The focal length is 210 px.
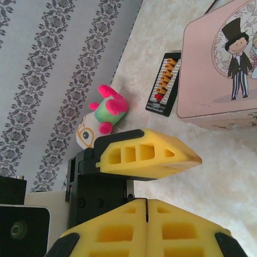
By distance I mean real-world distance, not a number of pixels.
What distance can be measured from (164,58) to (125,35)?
1.013 ft

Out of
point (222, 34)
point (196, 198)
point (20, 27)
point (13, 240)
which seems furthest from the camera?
point (20, 27)

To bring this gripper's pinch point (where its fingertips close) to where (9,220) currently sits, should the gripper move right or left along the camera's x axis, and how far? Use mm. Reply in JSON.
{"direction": "left", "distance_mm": 73}

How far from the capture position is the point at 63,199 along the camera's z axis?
16.5cm

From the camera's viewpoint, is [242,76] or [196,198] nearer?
[242,76]

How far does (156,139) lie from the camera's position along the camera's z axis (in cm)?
12.8

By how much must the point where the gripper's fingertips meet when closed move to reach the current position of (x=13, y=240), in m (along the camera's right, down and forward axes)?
(-0.070, 0.025, 0.024)

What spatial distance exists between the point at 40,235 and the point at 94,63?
0.654 metres

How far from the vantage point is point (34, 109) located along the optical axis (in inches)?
26.27

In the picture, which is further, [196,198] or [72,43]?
[72,43]

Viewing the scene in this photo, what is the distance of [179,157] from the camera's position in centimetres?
11.6

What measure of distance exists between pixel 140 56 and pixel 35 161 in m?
0.481

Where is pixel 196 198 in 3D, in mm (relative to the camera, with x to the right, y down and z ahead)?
(121, 125, 365)

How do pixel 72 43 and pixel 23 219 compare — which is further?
pixel 72 43

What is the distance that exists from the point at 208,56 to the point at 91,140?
0.376 meters

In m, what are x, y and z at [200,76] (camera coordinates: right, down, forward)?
(0.110, -0.079, 0.312)

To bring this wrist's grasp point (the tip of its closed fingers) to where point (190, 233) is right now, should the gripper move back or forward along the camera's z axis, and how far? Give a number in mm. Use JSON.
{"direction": "back", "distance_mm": 25}

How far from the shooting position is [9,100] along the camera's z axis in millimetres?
625

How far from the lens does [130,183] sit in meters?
0.188

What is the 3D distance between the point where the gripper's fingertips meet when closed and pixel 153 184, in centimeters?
37.1

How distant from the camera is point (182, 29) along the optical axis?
0.490 metres

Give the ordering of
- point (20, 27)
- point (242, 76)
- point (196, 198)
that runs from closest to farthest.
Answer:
point (242, 76) → point (196, 198) → point (20, 27)

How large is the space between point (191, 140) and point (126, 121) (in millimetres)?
226

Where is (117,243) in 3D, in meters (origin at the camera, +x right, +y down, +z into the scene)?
(-0.003, 0.033, 0.059)

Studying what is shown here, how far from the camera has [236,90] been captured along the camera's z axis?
26.2 centimetres

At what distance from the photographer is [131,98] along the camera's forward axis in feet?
1.932
